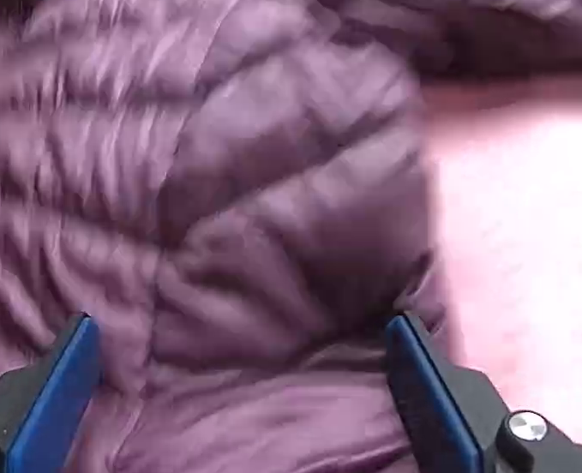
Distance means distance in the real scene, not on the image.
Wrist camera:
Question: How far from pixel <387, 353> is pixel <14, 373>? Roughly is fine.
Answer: 8 cm

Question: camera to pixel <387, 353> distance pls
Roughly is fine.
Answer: 12 cm

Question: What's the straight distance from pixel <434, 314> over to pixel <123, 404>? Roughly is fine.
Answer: 8 cm

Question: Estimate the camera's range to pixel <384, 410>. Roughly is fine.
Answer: 11 cm

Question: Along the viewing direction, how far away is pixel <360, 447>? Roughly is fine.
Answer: 10 cm

